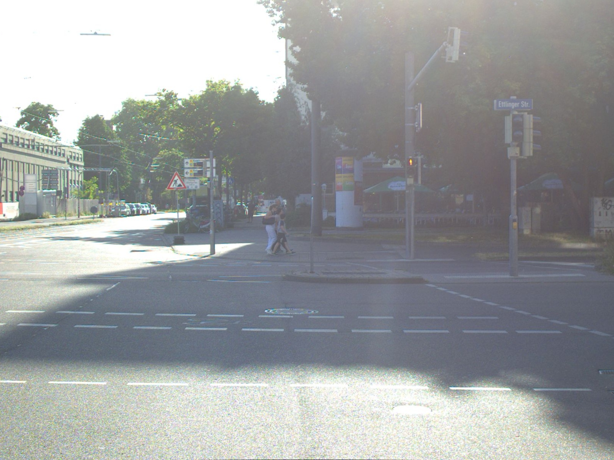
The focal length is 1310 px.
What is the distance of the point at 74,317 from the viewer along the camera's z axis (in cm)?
1751

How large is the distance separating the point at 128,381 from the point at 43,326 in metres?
4.94

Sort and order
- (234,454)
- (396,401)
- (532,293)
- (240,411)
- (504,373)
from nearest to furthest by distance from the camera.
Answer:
1. (234,454)
2. (240,411)
3. (396,401)
4. (504,373)
5. (532,293)

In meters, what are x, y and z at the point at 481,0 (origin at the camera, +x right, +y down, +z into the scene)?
(6.42, -8.37, 48.36)

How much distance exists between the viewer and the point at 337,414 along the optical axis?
997cm

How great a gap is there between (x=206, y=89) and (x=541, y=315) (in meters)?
60.4

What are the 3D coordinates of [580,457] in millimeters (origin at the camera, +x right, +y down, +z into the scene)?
(1761, 1455, 8491)

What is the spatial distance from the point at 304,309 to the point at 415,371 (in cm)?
684

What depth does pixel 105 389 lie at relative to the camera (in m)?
11.2

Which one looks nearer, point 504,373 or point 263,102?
point 504,373

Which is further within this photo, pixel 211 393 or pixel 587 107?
pixel 587 107

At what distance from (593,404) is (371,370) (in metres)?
2.60

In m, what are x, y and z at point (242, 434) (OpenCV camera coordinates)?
(-0.44, 1.40, 9.04)

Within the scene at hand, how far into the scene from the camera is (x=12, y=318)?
17.4 metres

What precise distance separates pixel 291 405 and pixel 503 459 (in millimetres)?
2438

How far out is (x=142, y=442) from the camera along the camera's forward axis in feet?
28.4

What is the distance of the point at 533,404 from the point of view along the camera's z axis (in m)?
10.8

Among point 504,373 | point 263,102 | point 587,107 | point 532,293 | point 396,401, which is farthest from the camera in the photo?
point 263,102

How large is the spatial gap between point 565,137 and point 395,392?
3279 cm

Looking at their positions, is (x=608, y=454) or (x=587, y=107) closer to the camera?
(x=608, y=454)

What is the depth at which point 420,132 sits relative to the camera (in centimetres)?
4062

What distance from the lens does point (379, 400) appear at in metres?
10.7

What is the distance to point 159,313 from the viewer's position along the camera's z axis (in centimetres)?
1843
